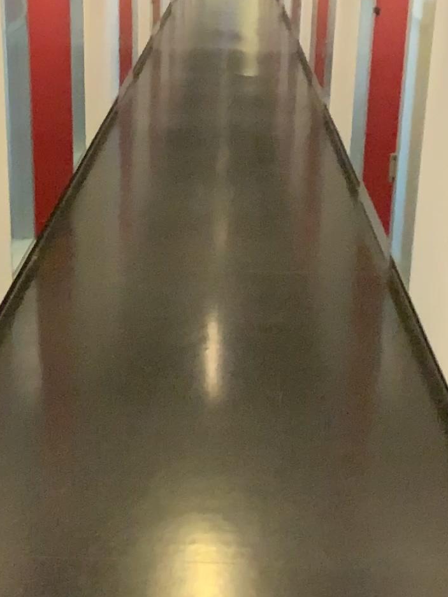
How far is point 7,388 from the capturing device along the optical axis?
3.17 m

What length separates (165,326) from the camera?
3635 millimetres

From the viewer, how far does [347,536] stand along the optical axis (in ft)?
8.28

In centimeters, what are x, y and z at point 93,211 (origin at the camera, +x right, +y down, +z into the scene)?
(-63, -42, 487)

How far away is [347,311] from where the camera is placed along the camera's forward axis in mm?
3683

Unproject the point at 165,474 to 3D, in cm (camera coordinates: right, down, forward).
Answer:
(-16, 47, 276)

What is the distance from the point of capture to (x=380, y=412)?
311 cm

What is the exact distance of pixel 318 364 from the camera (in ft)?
11.1

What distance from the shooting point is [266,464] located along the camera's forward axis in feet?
9.23

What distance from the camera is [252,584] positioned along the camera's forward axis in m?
2.35

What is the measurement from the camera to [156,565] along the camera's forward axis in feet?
7.88
